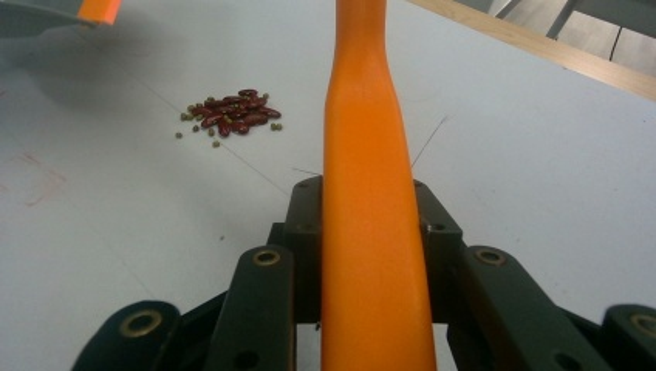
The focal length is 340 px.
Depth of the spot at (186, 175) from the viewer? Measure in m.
~0.216 metres
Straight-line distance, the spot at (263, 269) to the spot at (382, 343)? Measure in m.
~0.027 metres
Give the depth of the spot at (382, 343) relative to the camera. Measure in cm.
~6.4 centimetres
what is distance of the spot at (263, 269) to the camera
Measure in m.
~0.068 metres
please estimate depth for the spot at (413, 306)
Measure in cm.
~6.8 centimetres
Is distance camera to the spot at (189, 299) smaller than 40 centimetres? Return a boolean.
true
